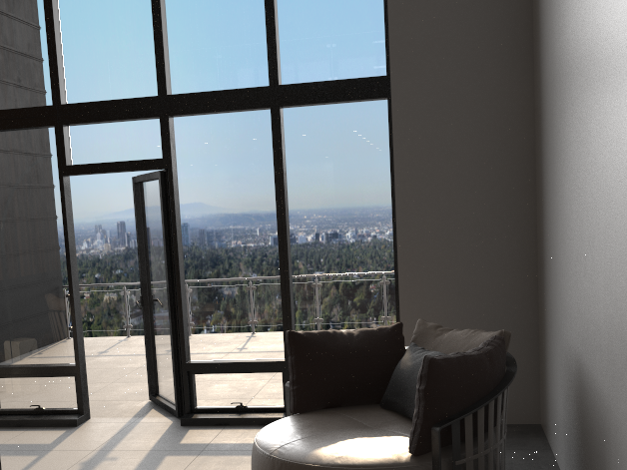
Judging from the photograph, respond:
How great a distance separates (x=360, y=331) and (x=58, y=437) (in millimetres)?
2630

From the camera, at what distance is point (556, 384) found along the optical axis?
523cm

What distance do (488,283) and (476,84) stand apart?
54.0 inches

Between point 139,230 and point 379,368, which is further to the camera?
point 139,230

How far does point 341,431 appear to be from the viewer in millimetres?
4651

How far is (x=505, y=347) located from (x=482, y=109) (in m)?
2.11

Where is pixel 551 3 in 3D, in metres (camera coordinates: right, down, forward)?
(1.32, -1.28, 5.11)

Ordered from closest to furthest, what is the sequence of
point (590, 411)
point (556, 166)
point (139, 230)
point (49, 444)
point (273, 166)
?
point (590, 411) < point (556, 166) < point (49, 444) < point (273, 166) < point (139, 230)

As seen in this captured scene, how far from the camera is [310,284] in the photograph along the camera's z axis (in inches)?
262

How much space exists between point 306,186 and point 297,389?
1952mm

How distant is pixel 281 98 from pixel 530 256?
212 cm

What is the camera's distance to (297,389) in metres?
5.17

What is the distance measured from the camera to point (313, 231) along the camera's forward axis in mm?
6645

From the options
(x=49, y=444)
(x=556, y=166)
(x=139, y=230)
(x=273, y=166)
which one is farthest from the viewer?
(x=139, y=230)

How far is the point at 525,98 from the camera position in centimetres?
612

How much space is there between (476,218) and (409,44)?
1282 millimetres

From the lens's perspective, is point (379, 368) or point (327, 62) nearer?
point (379, 368)

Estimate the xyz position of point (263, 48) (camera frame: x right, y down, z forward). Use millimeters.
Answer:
(-380, -1376, 6645)

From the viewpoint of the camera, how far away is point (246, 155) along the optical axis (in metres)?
6.70

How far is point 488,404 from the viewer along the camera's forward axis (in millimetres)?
4401

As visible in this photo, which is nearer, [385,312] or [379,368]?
[379,368]

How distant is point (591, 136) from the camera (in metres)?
3.84

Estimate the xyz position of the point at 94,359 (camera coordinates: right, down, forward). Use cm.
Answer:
(-255, 145, 997)
